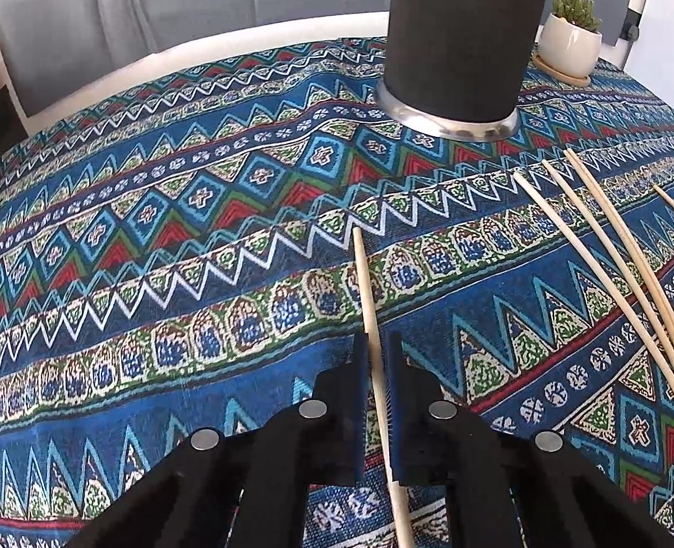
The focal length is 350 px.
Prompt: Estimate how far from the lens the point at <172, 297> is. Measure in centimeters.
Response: 15 cm

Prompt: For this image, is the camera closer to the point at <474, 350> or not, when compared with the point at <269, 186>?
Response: yes

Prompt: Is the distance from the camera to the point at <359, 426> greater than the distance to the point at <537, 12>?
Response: no

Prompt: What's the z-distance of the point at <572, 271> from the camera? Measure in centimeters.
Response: 15 cm

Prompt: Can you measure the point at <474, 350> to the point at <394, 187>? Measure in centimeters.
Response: 10 cm

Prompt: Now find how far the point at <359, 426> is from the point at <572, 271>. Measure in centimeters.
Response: 14 cm

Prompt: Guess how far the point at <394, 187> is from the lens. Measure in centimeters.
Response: 18 cm

